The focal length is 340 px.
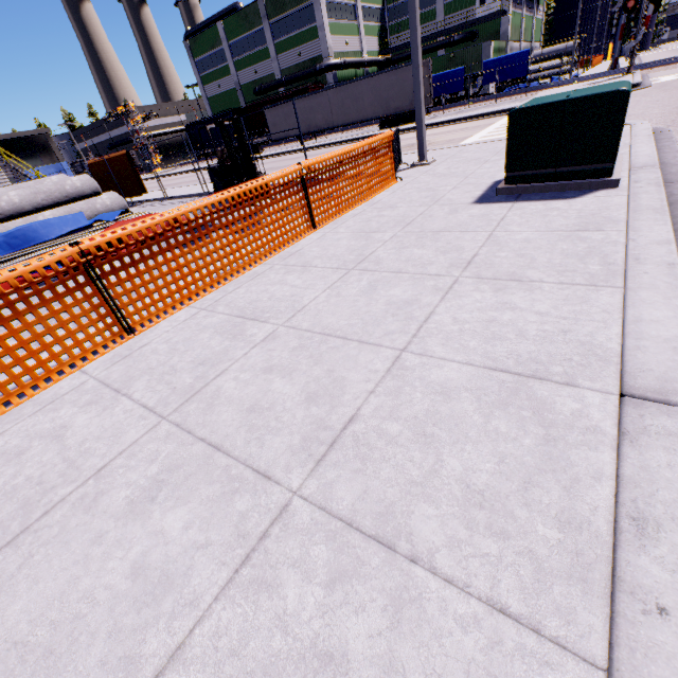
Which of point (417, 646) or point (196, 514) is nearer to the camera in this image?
point (417, 646)

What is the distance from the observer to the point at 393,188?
7.29m

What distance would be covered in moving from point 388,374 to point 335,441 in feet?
2.04

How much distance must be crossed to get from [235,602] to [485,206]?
5326 mm

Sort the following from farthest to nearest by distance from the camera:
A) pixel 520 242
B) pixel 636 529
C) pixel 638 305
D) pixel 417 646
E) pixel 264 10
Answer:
1. pixel 264 10
2. pixel 520 242
3. pixel 638 305
4. pixel 636 529
5. pixel 417 646

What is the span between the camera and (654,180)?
4.33 metres

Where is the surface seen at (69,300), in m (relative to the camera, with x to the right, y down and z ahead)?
(-4.58, -0.66, 5.75)

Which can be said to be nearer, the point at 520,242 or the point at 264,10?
the point at 520,242

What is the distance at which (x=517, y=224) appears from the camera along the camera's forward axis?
4105mm

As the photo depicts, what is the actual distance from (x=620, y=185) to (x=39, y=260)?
11222 millimetres

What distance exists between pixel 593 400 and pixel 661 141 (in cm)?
827

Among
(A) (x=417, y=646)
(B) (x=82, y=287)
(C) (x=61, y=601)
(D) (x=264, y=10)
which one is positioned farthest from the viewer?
(D) (x=264, y=10)

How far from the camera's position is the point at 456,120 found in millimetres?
19953

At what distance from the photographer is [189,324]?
11.9 feet

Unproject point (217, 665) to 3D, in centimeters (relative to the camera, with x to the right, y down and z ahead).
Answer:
(-43, 116, 120)

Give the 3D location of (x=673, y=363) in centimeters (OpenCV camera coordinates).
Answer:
(184, 14, 186)

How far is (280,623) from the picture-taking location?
4.15 ft

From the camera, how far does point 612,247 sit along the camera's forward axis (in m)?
3.14

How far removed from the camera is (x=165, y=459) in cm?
207

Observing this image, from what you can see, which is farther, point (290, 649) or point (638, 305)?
point (638, 305)

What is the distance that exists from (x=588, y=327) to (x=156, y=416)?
3.06 metres

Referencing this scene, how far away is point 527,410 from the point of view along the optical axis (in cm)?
183

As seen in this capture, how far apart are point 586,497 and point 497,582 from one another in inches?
21.1
